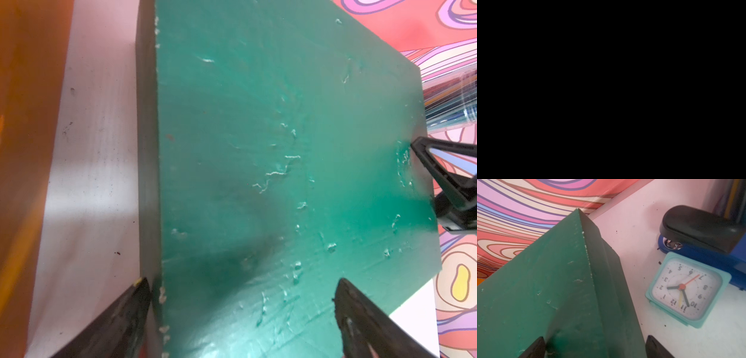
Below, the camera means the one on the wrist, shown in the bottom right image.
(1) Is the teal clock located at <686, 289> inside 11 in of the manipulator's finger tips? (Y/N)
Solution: Y.
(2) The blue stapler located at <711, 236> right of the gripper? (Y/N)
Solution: Y.
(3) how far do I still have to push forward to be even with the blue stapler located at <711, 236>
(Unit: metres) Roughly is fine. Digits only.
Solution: 0.05
